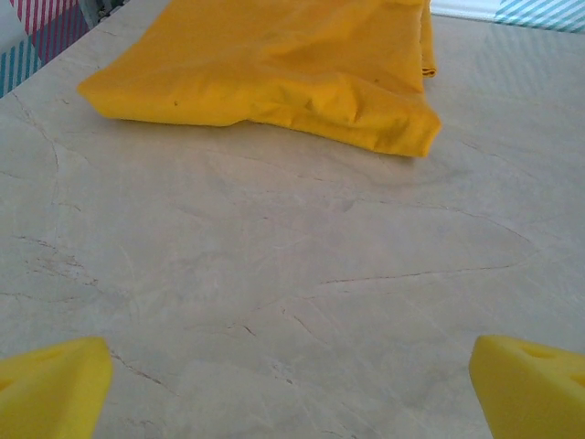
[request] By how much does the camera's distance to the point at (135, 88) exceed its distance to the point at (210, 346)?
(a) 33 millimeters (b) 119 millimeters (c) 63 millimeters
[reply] c
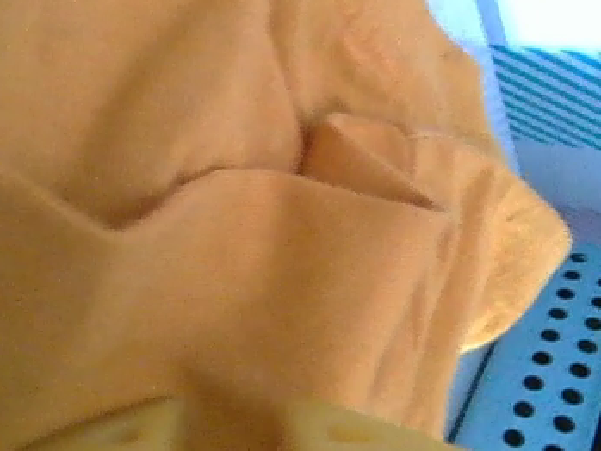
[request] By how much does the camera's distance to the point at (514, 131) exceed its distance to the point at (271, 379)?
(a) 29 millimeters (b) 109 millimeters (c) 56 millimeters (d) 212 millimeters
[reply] d
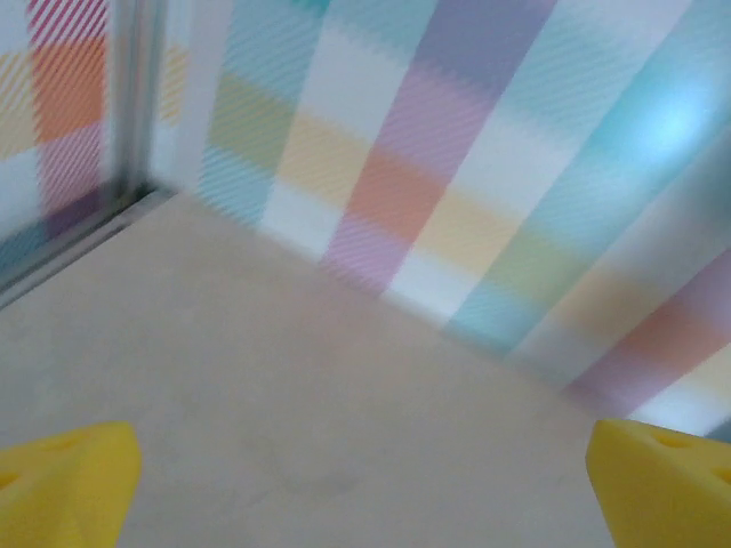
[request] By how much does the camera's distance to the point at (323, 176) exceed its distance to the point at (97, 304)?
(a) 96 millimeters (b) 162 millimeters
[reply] a
